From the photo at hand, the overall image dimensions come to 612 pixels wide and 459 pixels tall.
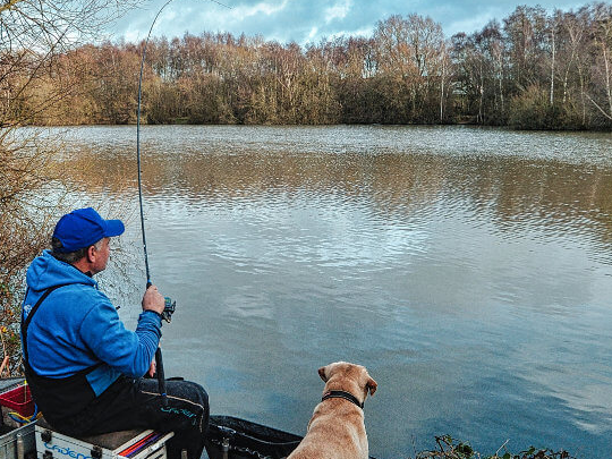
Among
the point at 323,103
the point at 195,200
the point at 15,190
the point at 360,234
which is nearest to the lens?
the point at 15,190

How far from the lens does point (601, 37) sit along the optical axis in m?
41.1

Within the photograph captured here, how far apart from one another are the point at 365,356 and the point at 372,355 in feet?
0.29

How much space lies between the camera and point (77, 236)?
2.79 meters

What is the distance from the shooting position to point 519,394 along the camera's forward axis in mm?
5863

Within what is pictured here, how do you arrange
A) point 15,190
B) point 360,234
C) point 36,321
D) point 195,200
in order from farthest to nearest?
point 195,200 → point 360,234 → point 15,190 → point 36,321

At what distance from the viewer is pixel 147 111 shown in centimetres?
4138

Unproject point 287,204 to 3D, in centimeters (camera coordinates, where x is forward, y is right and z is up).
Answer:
(1455, -47, 57)

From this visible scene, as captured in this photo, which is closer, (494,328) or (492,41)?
(494,328)

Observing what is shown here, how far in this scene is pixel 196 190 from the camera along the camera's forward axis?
52.2ft

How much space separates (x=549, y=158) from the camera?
917 inches

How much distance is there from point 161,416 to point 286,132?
37249mm

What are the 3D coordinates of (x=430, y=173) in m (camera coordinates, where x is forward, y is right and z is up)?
(19.81, 3.73, 1.68)

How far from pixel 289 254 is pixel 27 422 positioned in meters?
7.25

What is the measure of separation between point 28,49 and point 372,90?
148 ft

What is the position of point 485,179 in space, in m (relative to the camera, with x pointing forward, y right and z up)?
(18.57, 5.04, 1.40)

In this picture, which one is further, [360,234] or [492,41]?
[492,41]

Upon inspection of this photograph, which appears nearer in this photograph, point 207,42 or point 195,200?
point 195,200

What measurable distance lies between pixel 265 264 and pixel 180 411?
21.9 feet

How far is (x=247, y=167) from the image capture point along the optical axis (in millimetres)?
20829

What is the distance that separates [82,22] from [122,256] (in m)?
3.93

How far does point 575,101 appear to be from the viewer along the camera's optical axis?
3729cm

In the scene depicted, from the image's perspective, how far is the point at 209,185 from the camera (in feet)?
55.4
